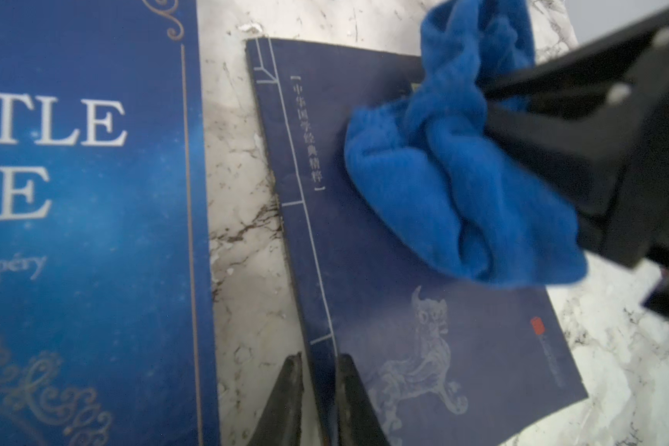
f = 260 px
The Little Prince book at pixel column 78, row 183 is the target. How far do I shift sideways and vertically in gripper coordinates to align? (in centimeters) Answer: Left: 6.9 centimeters and up: 6.1 centimeters
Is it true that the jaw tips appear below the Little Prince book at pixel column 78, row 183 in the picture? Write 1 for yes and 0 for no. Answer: 1
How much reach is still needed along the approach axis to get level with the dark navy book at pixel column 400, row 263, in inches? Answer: 1.4 inches
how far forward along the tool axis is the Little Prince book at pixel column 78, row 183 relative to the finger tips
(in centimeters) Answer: 1.1 centimeters
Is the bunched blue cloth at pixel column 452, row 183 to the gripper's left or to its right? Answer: Right
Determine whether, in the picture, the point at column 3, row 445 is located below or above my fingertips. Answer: Below
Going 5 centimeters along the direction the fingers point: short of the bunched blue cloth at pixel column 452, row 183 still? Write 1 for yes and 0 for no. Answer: 0
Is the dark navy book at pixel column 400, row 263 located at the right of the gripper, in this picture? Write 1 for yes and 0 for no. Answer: 1
